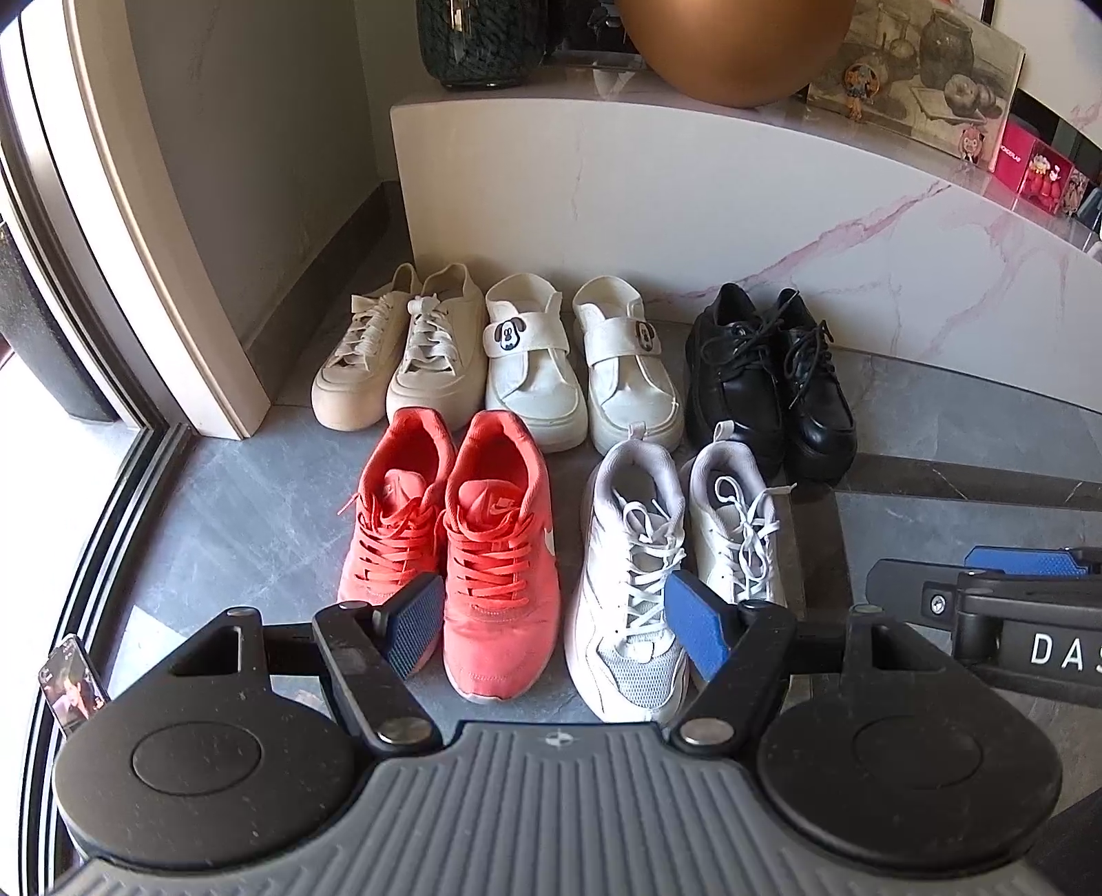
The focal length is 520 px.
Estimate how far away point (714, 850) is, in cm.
4.0
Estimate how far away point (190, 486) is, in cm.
51.2
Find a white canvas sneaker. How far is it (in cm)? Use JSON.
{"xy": [441, 371], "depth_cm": 54.0}
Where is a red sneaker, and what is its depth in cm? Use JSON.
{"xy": [503, 577], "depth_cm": 39.5}
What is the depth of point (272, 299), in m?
0.570
